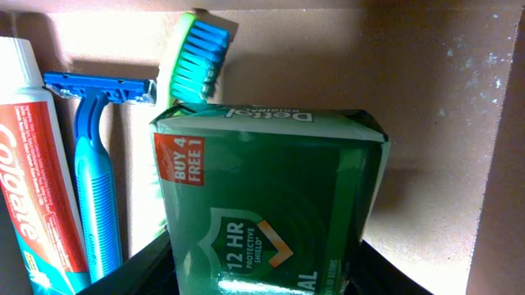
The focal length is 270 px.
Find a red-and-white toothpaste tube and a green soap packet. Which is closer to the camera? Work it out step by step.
Red-and-white toothpaste tube: pixel (29, 164), depth ~ 9.8 cm
Green soap packet: pixel (271, 188), depth ~ 5.8 cm
Comparison: 5.8 < 9.8
Closer to the camera: green soap packet
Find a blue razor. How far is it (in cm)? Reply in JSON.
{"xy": [93, 188], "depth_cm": 10.0}
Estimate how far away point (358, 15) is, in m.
0.09
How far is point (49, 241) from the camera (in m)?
0.11
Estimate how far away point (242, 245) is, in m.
0.06
